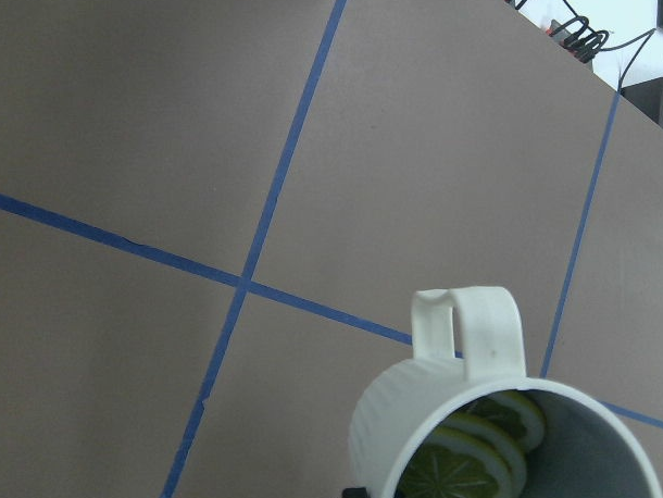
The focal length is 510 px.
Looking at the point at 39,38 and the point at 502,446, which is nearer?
the point at 502,446

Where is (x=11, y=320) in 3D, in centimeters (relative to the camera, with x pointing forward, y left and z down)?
(36.2, 22.7, 5.1)

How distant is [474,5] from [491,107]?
11.1cm

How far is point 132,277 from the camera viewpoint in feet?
1.306

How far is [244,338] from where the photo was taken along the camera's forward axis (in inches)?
17.31

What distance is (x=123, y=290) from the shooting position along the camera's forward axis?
0.395 m

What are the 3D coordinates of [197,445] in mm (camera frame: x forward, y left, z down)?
(422, 111, 163)

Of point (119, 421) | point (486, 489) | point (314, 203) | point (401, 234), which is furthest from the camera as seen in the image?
point (401, 234)

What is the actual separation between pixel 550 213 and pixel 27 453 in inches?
22.73

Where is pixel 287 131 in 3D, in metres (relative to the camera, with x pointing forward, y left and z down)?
(0.456, 0.040, -0.106)

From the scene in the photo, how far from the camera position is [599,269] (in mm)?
657

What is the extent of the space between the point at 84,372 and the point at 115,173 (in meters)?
0.153

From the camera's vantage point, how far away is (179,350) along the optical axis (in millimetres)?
415

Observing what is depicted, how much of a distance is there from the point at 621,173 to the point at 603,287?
156 millimetres

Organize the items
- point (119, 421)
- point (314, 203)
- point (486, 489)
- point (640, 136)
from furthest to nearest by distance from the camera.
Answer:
point (640, 136), point (314, 203), point (119, 421), point (486, 489)

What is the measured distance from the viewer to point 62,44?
375 millimetres

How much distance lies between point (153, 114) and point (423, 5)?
302 mm

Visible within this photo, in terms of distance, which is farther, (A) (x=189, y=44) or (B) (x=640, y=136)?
(B) (x=640, y=136)

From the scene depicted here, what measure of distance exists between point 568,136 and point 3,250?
1.995 ft

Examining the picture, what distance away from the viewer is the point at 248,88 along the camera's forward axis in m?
0.439

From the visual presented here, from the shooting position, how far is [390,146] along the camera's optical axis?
0.506 metres

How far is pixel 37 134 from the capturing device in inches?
14.49

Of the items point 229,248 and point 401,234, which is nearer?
point 229,248
